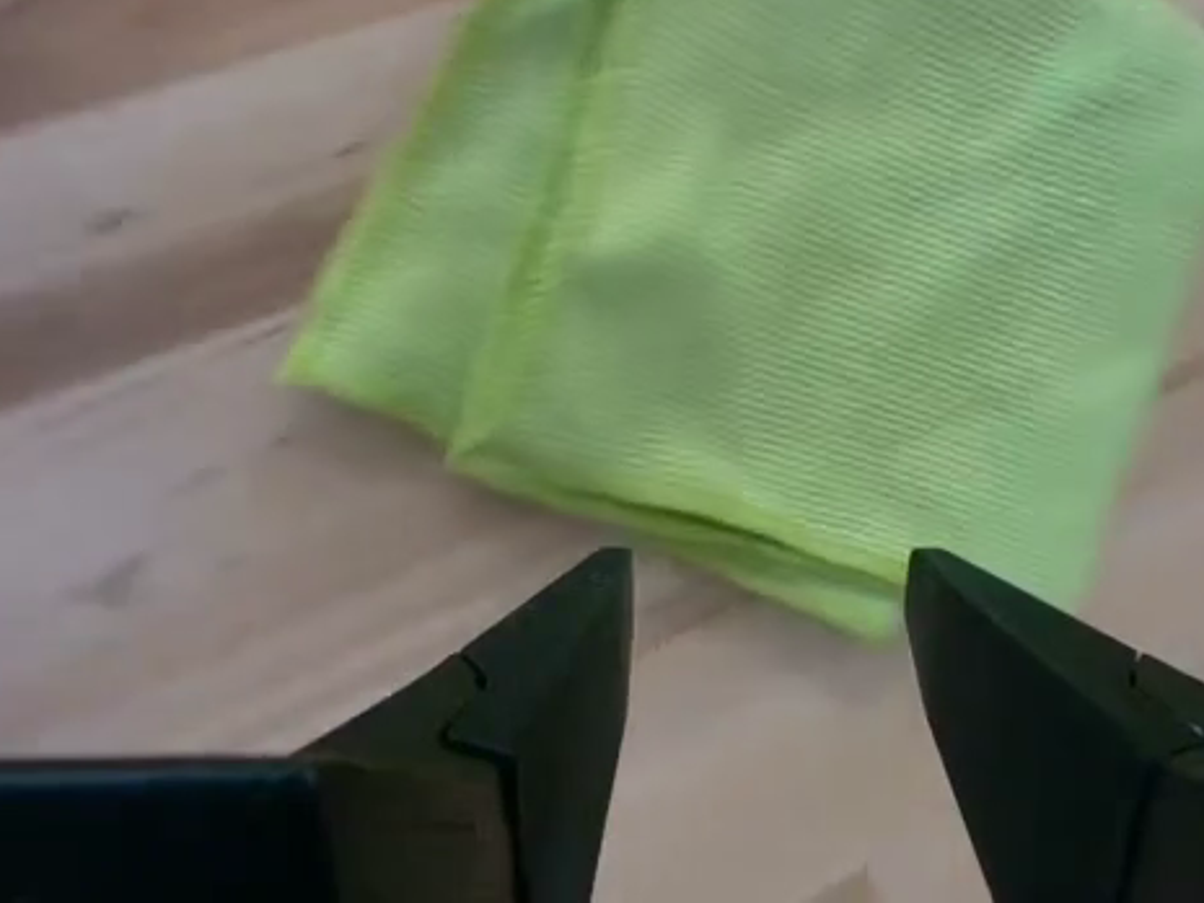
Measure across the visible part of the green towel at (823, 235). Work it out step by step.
True span: about 18.1 cm
Edge pixels: (441, 80), (1158, 371)
Span in the image = sqrt((1158 - 441)^2 + (371 - 80)^2) = 774 px
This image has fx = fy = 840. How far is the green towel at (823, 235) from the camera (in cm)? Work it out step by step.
Distance from the camera = focal length * true span / span in the image = 840 * 18.1 / 774 = 19.6 cm
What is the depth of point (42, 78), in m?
0.150
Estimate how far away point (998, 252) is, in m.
0.195
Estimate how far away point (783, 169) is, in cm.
18.6
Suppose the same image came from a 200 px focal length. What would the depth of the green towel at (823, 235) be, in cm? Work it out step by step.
Distance from the camera = focal length * true span / span in the image = 200 * 18.1 / 774 = 4.7 cm
